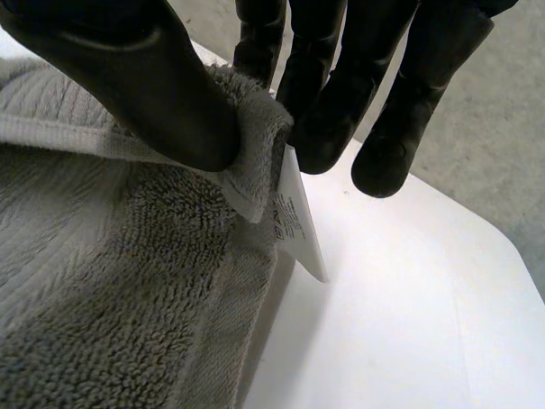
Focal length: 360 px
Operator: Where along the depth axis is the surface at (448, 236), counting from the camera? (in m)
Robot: 0.399 metres
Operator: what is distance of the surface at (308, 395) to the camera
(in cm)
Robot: 16.4 centimetres
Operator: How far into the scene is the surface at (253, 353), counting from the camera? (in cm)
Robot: 17.0 centimetres
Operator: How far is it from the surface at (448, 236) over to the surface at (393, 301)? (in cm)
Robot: 18.9 centimetres
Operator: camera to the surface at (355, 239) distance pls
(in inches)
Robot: 11.4 inches
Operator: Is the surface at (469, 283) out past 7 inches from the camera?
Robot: yep
